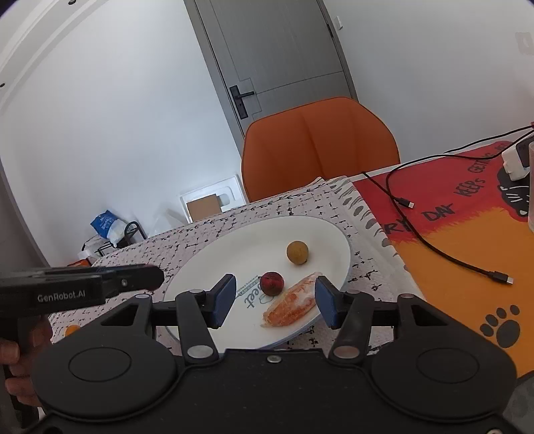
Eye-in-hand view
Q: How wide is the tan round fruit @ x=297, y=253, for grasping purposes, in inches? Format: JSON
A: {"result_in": 1.0}
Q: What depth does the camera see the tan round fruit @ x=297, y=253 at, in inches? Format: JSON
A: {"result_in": 10.7}
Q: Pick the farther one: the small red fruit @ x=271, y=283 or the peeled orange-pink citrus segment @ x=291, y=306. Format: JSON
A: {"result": "small red fruit"}
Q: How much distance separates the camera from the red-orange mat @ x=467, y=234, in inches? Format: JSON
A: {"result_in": 9.1}
